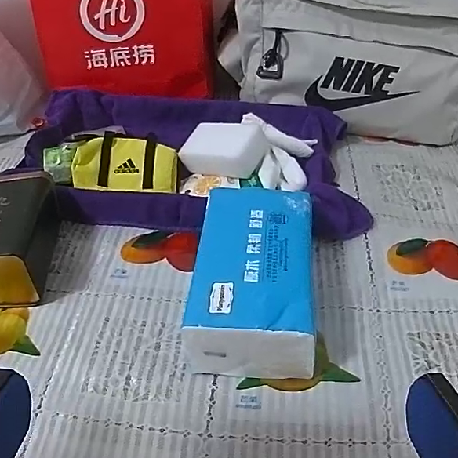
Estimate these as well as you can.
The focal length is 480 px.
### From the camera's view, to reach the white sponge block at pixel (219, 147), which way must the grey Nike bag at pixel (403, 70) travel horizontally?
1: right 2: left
2

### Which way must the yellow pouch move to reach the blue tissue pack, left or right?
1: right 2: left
1

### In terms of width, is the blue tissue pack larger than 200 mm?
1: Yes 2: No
2

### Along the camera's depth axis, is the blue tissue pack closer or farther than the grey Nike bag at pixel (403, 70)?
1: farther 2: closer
2

